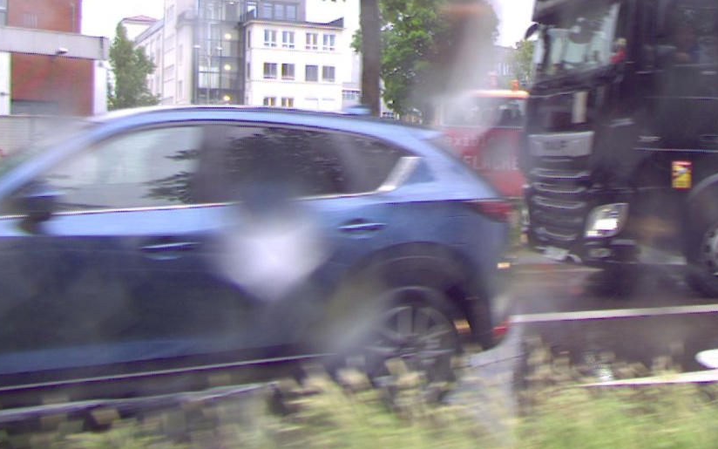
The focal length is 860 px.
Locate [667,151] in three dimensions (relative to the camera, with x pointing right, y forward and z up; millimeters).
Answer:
(2945, 7899, 657)

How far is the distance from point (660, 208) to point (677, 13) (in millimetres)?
2066

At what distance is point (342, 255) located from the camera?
4.62 metres

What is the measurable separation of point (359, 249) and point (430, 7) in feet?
111

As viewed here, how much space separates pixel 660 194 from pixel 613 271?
1.36 m

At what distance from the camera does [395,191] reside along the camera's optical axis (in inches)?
184

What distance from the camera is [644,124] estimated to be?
7765 millimetres

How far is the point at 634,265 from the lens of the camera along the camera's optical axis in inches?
370

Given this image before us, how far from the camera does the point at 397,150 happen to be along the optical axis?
188 inches

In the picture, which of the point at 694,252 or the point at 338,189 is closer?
the point at 338,189

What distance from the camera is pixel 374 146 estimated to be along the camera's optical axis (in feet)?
15.6

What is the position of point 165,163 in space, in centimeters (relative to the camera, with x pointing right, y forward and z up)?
(-98, 455, 31)

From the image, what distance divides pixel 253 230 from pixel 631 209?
475 cm

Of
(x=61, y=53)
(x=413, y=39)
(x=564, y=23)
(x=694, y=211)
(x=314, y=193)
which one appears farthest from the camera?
(x=413, y=39)

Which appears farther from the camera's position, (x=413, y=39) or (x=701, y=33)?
(x=413, y=39)

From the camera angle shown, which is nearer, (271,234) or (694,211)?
(271,234)

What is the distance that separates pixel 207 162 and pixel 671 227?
5.26 meters

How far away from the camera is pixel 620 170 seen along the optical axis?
831cm

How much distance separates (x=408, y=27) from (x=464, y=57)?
2841 mm

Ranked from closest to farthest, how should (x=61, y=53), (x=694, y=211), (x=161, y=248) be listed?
(x=161, y=248) < (x=694, y=211) < (x=61, y=53)

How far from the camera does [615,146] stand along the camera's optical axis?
8019 millimetres

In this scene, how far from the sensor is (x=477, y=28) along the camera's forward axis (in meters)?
38.2

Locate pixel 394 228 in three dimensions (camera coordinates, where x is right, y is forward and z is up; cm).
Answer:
(20, 468, -2)
